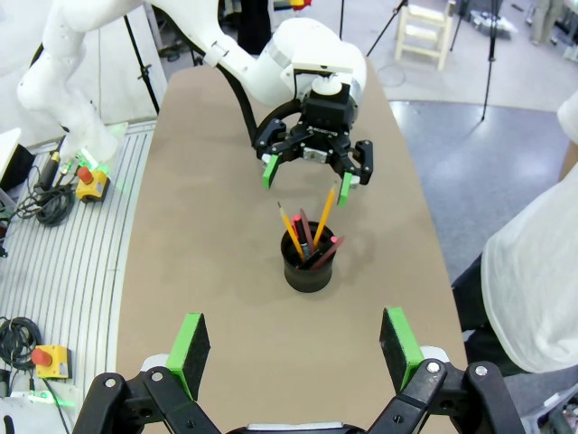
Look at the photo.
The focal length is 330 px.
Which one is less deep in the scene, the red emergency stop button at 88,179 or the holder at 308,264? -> It's the holder.
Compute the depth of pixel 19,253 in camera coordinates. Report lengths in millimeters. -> About 749 mm from the camera.
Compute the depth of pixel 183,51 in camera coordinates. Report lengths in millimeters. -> Its depth is about 2582 mm.
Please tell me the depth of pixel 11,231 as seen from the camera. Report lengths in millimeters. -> Pixel 11,231 sits about 789 mm away.
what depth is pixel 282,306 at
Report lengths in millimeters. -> It's 534 mm away.
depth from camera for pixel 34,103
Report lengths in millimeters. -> Depth: 599 mm.
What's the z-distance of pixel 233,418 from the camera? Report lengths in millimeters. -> That's 444 mm.
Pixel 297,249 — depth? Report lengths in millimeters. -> About 501 mm.
